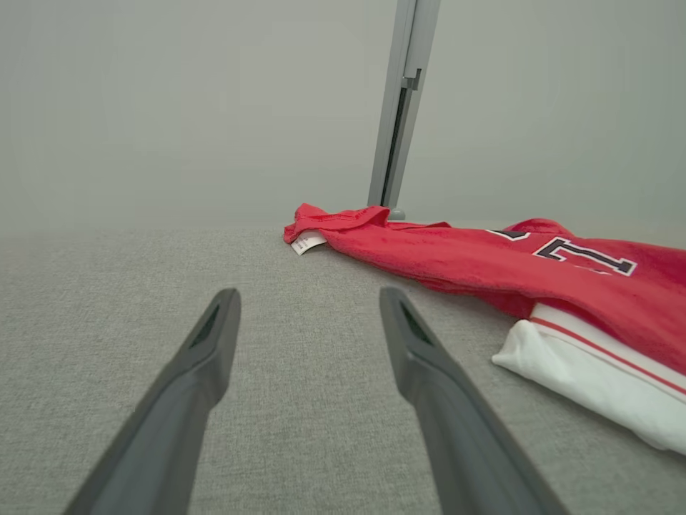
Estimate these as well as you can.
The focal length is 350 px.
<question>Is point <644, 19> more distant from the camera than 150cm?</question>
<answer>nope</answer>
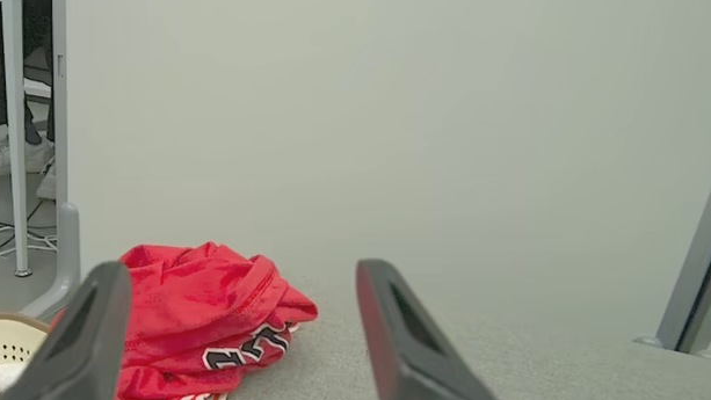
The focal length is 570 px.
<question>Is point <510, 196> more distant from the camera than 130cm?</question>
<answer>nope</answer>
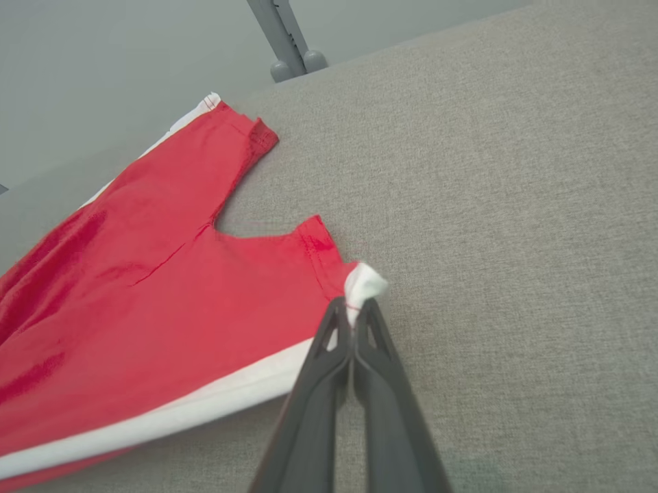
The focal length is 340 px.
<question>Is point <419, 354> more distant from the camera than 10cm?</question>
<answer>yep</answer>
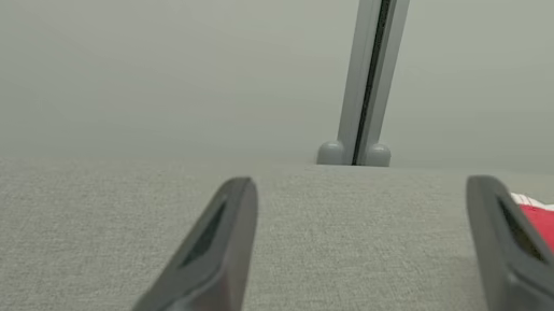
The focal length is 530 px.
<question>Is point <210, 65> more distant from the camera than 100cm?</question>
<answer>nope</answer>
